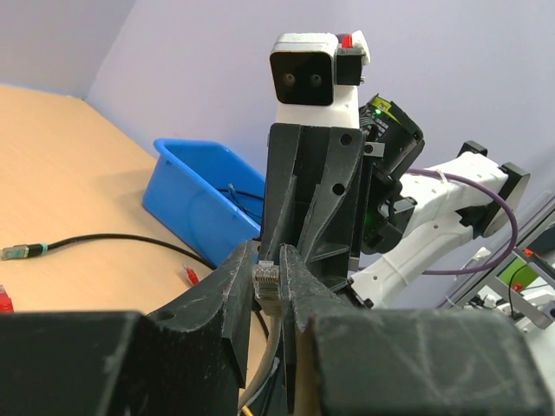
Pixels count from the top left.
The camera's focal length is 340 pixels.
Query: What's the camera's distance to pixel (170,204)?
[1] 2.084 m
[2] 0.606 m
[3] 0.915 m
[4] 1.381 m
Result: [2] 0.606 m
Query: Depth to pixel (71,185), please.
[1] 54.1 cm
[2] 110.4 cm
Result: [1] 54.1 cm
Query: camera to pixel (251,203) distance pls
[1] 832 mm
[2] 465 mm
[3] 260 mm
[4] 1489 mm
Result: [1] 832 mm
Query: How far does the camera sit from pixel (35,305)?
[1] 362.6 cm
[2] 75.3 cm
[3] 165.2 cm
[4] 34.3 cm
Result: [4] 34.3 cm
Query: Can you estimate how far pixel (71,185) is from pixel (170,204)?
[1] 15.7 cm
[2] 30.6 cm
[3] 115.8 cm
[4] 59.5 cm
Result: [1] 15.7 cm
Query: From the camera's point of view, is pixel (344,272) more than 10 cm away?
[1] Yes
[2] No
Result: [1] Yes
